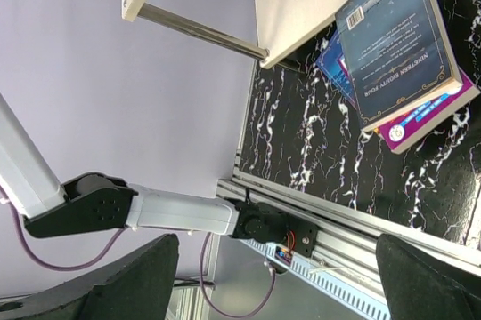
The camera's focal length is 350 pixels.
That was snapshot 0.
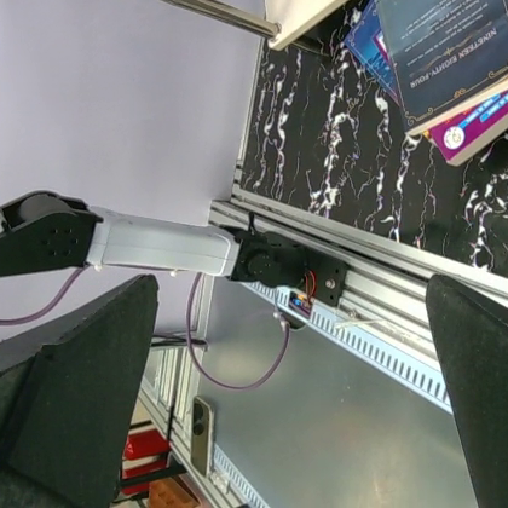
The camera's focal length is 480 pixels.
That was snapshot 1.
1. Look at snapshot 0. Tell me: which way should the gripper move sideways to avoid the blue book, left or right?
left
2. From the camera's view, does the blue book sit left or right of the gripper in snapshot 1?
right
